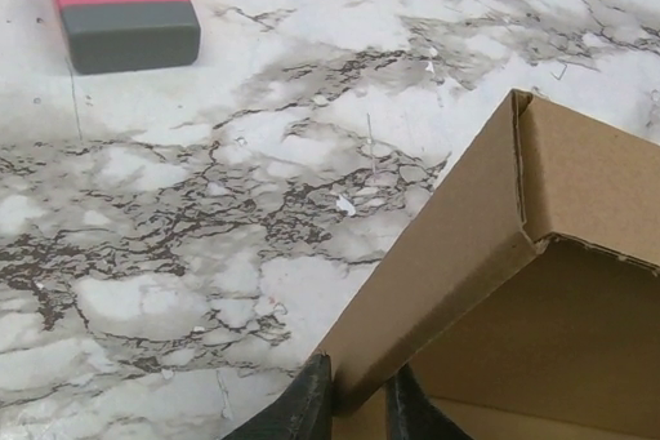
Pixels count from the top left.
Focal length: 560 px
### How far back from the lens is the box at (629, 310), in centimeters? Just the number.
15.6

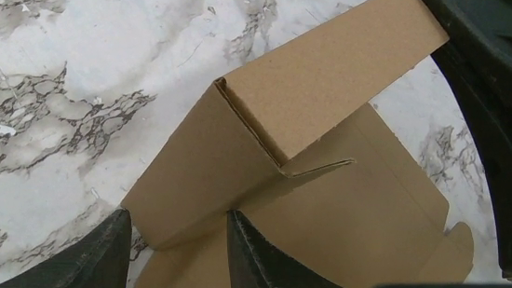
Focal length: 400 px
### How far back from the lens is the box at (282, 149), in centimeters? Just the number.
10.9

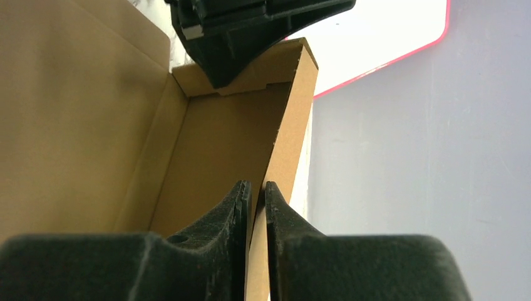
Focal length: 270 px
### How far back from the lens is the cardboard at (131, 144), in centimeters? Just the number.
21.7

